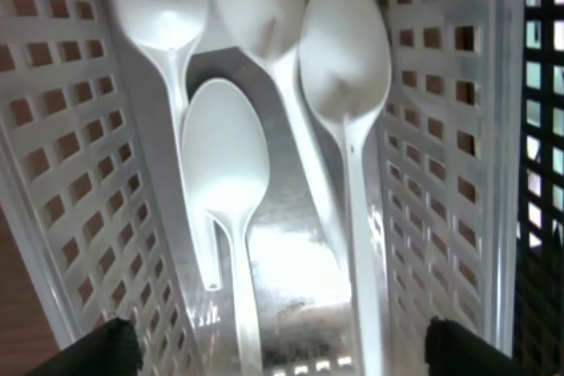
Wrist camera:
For the jaws to reach the white basket at (x=21, y=71), they need to travel 6.4 centimetres to the left, 5.1 centimetres up and 4.1 centimetres forward.
Measured along the approach axis, the fingertips are short of the spoon at (x=225, y=148) by 10.1 centimetres.
In the wrist view, the vertical jog that puts the tool tip in line with the spoon at (x=225, y=148) is 0.8 centimetres up.
To be in line with the spoon at (x=225, y=148), the fingertips should slide 2.1 centimetres to the left.
